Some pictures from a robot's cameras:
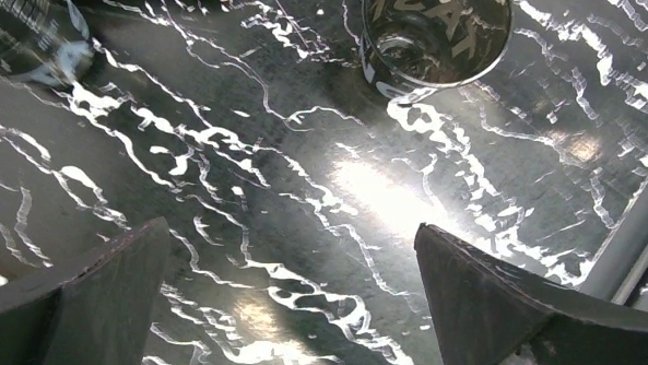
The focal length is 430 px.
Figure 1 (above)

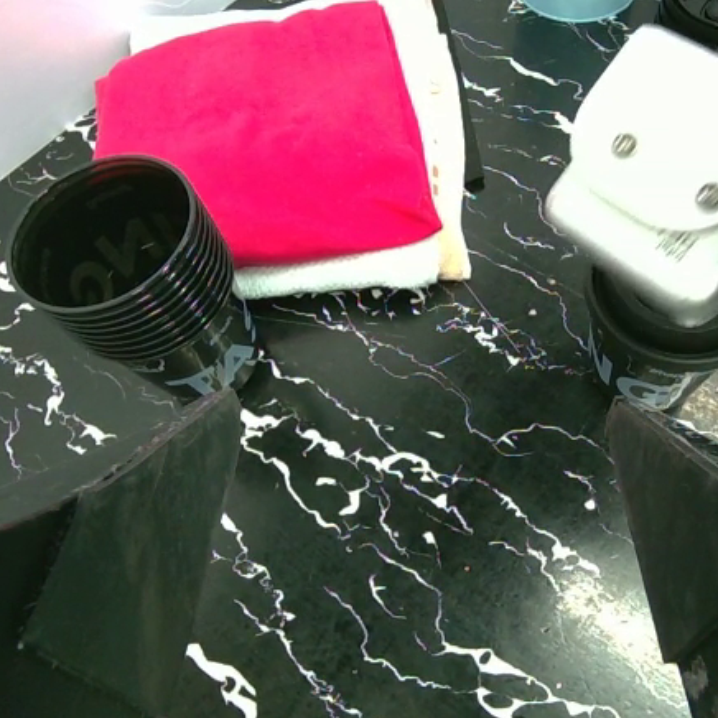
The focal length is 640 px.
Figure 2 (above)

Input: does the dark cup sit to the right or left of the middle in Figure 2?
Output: left
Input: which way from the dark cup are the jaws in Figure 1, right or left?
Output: left
